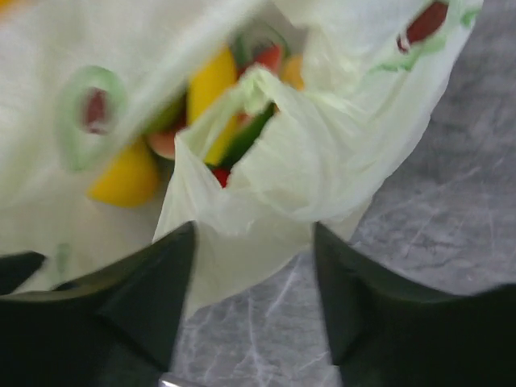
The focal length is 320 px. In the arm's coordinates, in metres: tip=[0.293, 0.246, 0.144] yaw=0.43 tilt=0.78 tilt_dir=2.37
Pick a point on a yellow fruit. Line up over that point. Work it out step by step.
Yellow fruit: at (215, 76)
Spot straight below the gripper: (253, 231)
Offset right in the picture ~ -0.057 m
Offset up in the picture ~ 0.086 m
Picture right, in the arm's axes = (cos(yaw), sin(yaw)) = (cos(0.43), sin(0.43)) = (0.909, 0.417)
Picture up, in the arm's axes = (-sin(yaw), cos(yaw)) = (-0.417, 0.909)
Move = offset right * picture right + offset up * picture up = -0.057 * (0.909, 0.417) + 0.086 * (-0.417, 0.909) = (-0.088, 0.054) m
Goal = tip + move = (0.293, 0.246) + (-0.088, 0.054) = (0.205, 0.300) m
Length of the move = sqrt((-0.088)**2 + 0.054**2) = 0.103 m
Already lined up (within 0.02 m)? 0.103 >= 0.02, so no
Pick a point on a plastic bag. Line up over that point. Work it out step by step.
Plastic bag: at (379, 60)
Spot straight below the gripper: (253, 231)
Offset right in the picture ~ 0.052 m
Offset up in the picture ~ 0.077 m
Picture right, in the arm's axes = (cos(yaw), sin(yaw)) = (cos(0.43), sin(0.43)) = (0.909, 0.417)
Picture up, in the arm's axes = (-sin(yaw), cos(yaw)) = (-0.417, 0.909)
Move = offset right * picture right + offset up * picture up = 0.052 * (0.909, 0.417) + 0.077 * (-0.417, 0.909) = (0.015, 0.092) m
Goal = tip + move = (0.293, 0.246) + (0.015, 0.092) = (0.308, 0.338) m
Length of the move = sqrt(0.015**2 + 0.092**2) = 0.093 m
Already lined up (within 0.02 m)? 0.093 >= 0.02, so no
